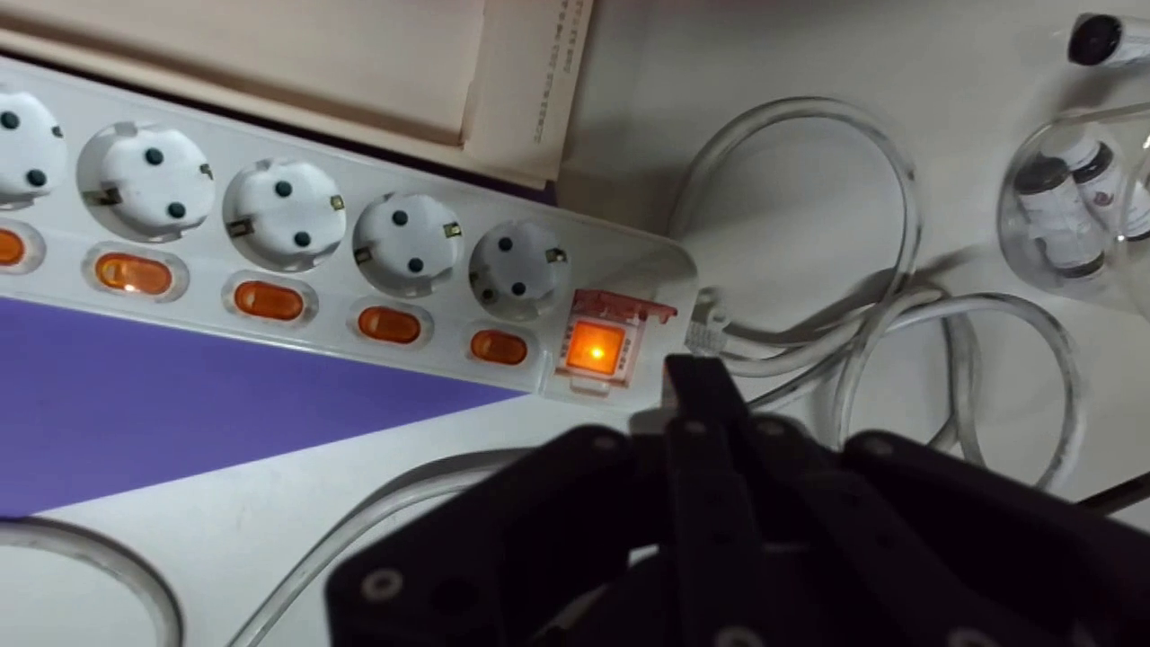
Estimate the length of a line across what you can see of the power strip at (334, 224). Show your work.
Actual span ≈ 7.3 cm
Endpoints: (301, 350), (354, 154)
Apparent span = √((354 - 301)² + (350 - 154)²) = 203 px
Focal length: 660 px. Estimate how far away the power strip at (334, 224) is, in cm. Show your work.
Depth = focal length × actual span / apparent span = 660 × 7.3 / 203 = 23.7 cm
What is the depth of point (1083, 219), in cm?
34.3
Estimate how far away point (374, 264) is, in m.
0.253
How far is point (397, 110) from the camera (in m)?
0.262
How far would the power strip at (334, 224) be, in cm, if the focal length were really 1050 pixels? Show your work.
Depth = focal length × actual span / apparent span = 1050 × 7.3 / 203 = 37.8 cm
